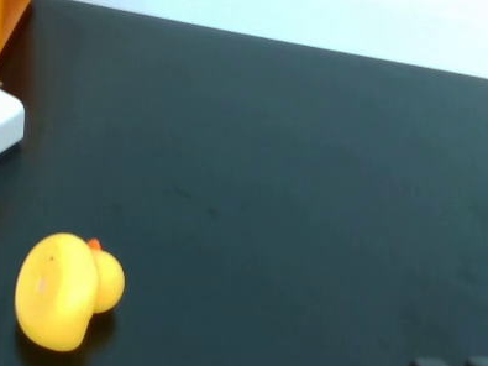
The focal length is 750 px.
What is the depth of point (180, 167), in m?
0.463
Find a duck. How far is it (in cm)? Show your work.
Pixel: (69, 282)
Endpoints: (23, 333), (100, 248)
Size in pixels = sqrt((100 - 23)^2 + (333 - 248)^2) = 115 px
Actual size ≈ 5.3 cm
Depth = focal length * actual size / size in pixels = 750 * 5.3 / 115 = 34.6 cm
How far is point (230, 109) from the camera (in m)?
0.521
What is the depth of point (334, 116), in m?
0.537
